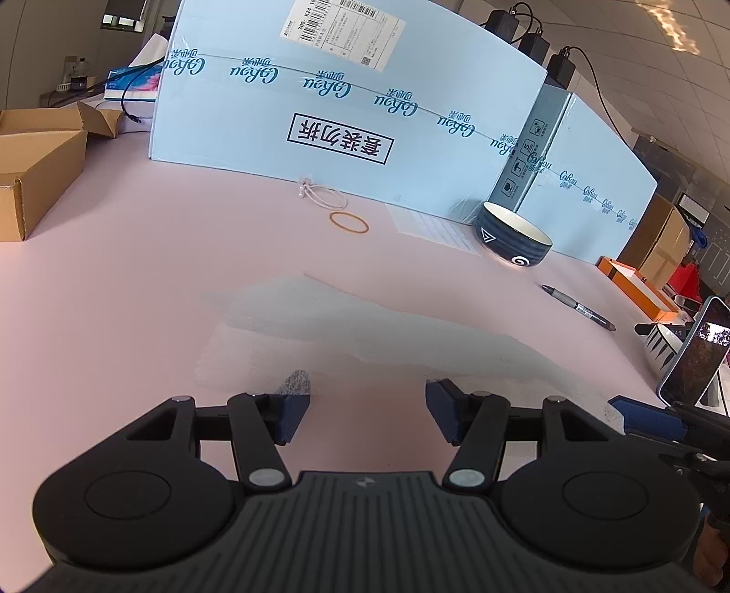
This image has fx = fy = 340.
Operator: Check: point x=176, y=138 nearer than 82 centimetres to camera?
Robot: Yes.
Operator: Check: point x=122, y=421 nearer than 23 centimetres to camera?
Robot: Yes.
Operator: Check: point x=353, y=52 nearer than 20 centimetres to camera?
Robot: No.
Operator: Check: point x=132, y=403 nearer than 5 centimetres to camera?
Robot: No.
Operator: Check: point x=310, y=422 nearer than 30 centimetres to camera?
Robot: Yes.
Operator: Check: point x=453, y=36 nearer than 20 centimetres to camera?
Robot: No.
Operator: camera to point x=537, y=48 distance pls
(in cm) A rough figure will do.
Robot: 44 centimetres.
